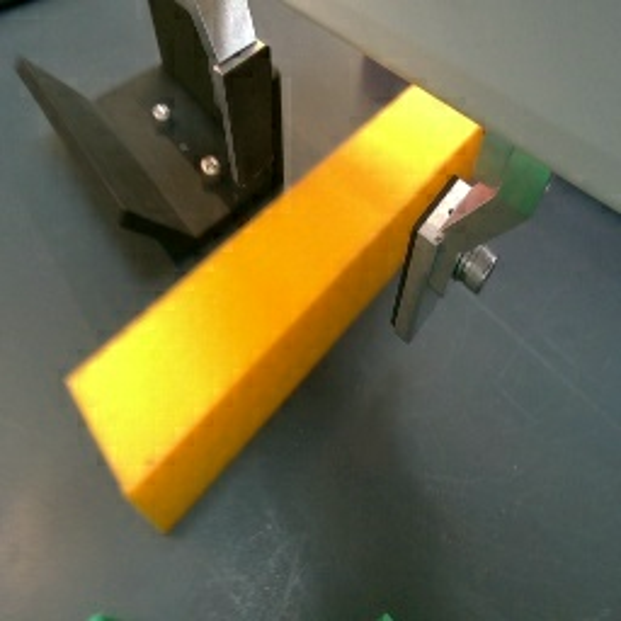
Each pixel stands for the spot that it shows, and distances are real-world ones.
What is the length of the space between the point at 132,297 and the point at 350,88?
17.2 cm

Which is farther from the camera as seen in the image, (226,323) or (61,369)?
(61,369)

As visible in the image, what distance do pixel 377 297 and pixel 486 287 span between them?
5.3 centimetres

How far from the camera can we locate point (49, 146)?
0.226m

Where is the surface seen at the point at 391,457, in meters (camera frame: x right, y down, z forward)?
(0.034, 0.042, 0.144)

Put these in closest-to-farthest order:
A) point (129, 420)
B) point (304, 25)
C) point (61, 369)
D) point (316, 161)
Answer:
point (129, 420) → point (61, 369) → point (316, 161) → point (304, 25)

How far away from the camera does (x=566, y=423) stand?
150 millimetres

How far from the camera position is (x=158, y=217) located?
0.168 metres

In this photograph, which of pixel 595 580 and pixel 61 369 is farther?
pixel 61 369

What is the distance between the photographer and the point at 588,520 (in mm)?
134

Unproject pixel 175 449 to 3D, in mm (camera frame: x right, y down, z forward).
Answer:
(-37, 30, 109)

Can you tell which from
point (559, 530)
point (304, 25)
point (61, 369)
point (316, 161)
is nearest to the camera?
point (559, 530)

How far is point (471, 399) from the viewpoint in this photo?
0.507ft

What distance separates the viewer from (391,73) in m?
0.262

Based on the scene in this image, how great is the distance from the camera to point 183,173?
0.205 m

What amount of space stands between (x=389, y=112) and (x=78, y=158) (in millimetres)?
143

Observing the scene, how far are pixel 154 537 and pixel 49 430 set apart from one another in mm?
56

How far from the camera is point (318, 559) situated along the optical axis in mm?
129

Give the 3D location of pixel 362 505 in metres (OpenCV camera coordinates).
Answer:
(0.021, 0.053, 0.136)

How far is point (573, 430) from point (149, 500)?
0.157 meters

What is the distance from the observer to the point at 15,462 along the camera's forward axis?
0.469 ft

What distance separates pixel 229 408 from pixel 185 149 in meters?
0.138
